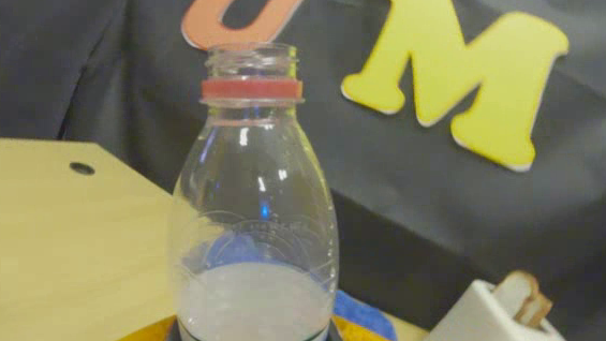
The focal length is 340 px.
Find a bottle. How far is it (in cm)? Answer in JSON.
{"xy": [251, 224], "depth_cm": 9.2}
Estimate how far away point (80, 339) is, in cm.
26.2
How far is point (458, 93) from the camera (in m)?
0.512
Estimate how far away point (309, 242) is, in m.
0.097
